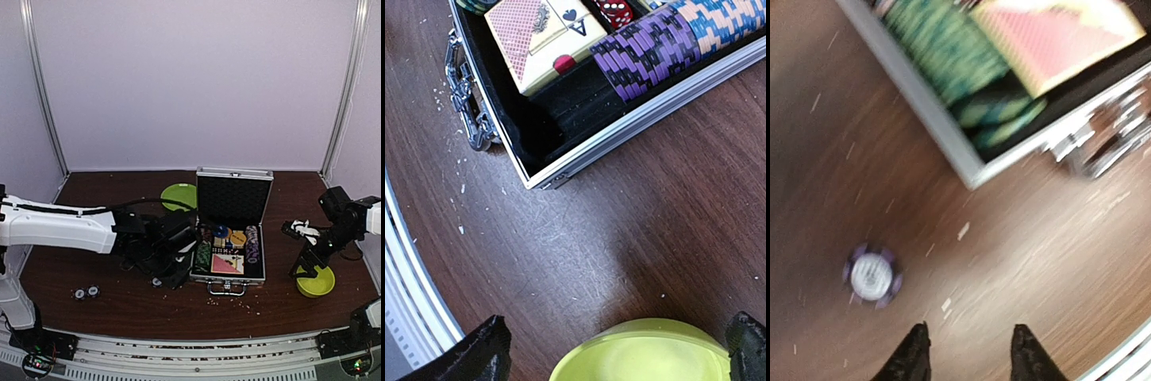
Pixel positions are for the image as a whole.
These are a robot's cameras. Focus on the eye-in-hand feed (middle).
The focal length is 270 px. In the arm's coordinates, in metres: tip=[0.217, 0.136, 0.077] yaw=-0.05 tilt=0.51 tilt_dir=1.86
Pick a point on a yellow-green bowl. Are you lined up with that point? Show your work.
Yellow-green bowl: at (643, 353)
Where the gripper would land: (639, 283)
Gap right in the picture ≈ 0.003 m
Gap up in the picture ≈ -0.050 m
Picture right, in the arm's axes = (cos(yaw), sin(yaw)) = (cos(-0.05), sin(-0.05)) = (0.999, -0.050)
Picture up, in the arm's axes = (-sin(yaw), cos(yaw)) = (0.050, 0.999)
Move = gap right × picture right + gap up × picture up = 0.003 × (0.999, -0.050) + (-0.050) × (0.050, 0.999) = (0.000, -0.050) m
New position = tip + move = (0.217, 0.136) + (0.000, -0.050) = (0.217, 0.086) m
Distance to move = √(0.000² + (-0.050)²) = 0.050 m
Lined up (within 0.02 m)? 0.050 ≥ 0.02, so no
